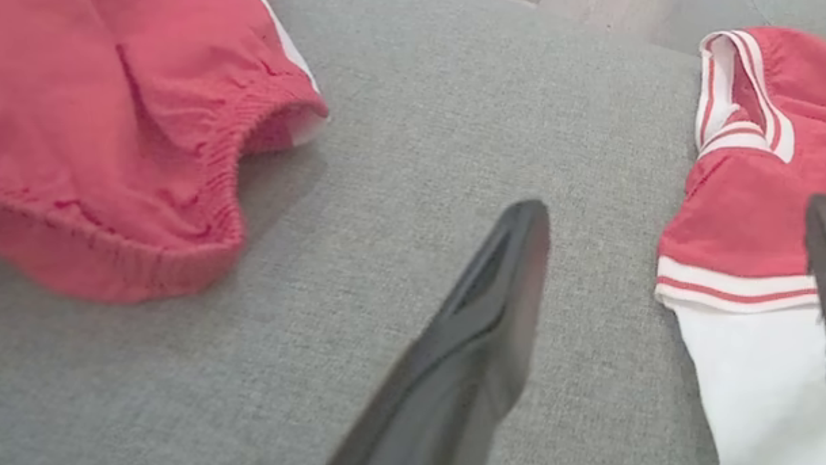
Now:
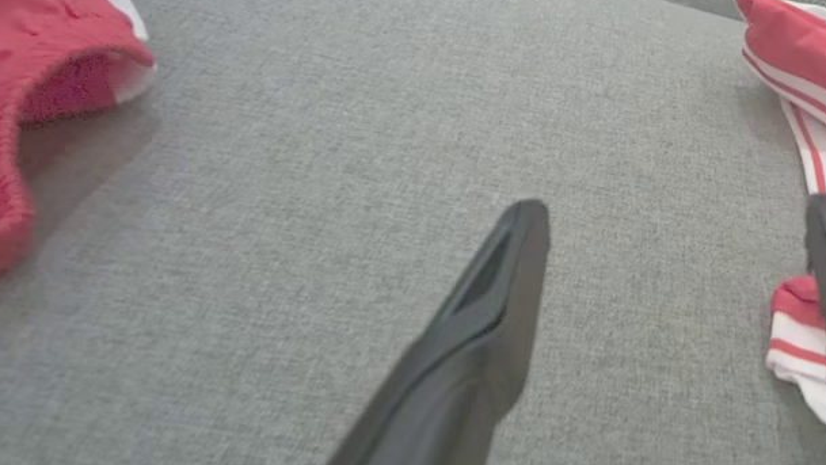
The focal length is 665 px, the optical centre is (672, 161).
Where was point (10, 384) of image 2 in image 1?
[221, 376]
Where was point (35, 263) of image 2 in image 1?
[236, 277]
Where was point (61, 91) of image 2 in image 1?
[255, 134]
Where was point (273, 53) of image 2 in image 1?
[412, 108]
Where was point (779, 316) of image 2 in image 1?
out of view
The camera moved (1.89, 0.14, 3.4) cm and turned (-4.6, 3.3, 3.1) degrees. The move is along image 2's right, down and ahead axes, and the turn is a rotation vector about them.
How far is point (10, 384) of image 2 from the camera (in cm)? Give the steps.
Same point in image 1: (221, 376)
Lens distortion: too large to triangulate
Estimated depth ≈ 14.5 cm
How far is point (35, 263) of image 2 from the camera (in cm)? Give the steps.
Same point in image 1: (236, 277)
Lens distortion: too large to triangulate
Estimated depth ≈ 16.6 cm
